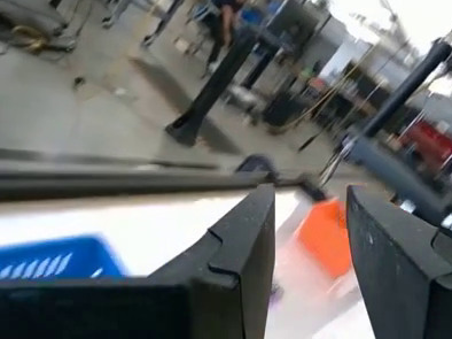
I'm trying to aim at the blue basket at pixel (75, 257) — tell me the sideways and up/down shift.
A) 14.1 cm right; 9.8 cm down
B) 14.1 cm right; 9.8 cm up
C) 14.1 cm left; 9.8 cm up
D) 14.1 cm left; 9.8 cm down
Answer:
D
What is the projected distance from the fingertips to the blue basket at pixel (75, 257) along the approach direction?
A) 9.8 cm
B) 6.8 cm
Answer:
A
